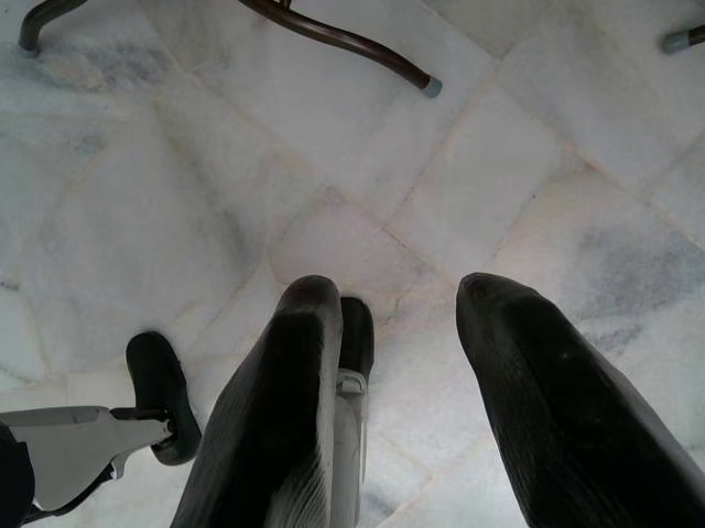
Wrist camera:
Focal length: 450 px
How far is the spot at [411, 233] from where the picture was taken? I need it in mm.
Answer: ~632 mm
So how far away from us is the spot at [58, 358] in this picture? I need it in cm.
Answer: ~66.5 cm
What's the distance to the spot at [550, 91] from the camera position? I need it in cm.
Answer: ~62.2 cm
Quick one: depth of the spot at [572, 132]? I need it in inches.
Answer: ~24.4 in
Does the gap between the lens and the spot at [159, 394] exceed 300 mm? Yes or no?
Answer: Yes
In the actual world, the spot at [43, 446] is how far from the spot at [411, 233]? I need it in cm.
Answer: ~47.1 cm
